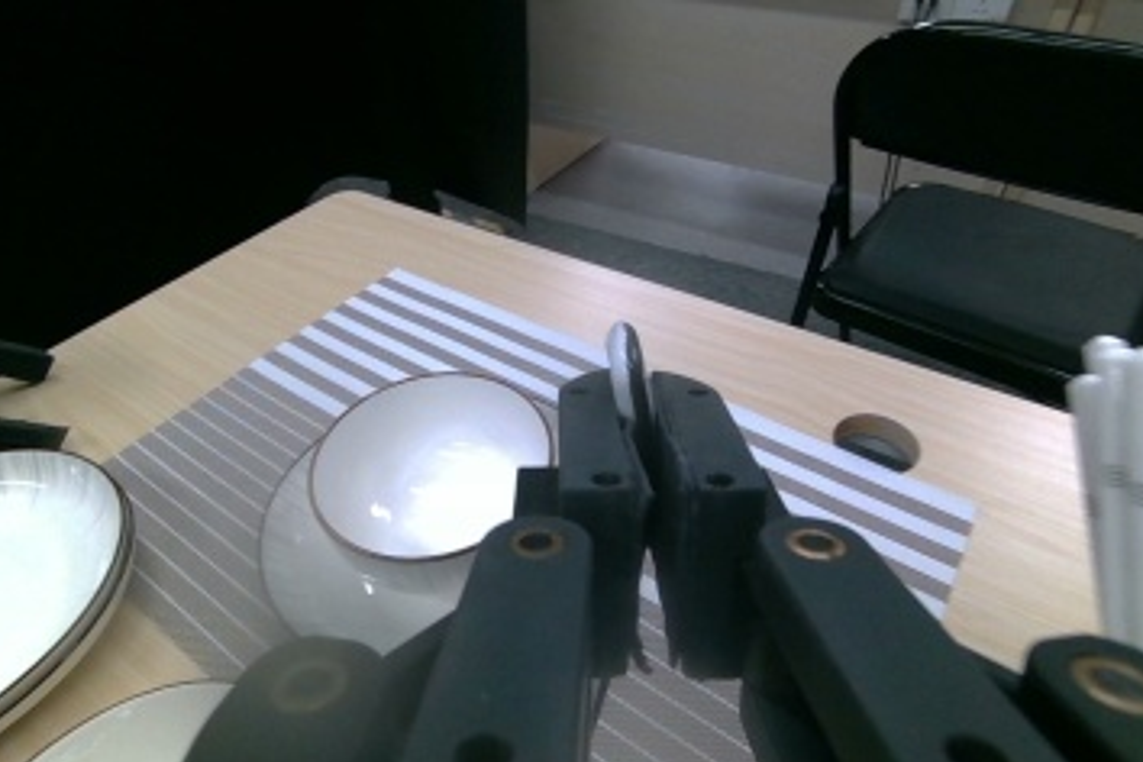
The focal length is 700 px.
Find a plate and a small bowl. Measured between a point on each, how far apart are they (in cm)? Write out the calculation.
Plate: pixel (8, 524), depth: about 38.3 cm
Small bowl: pixel (427, 447), depth: about 37.2 cm
Offset in the image plane: about 23.9 cm
Depth offset = 38.3 - 37.2 = 1.1 cm
Total distance = sqrt(offset in the image plane^2 + depth offset^2) = sqrt(23.9^2 + 1.1^2) = 23.9 cm
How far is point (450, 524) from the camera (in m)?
0.350
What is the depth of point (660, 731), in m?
0.302
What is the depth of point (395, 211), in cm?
66.4
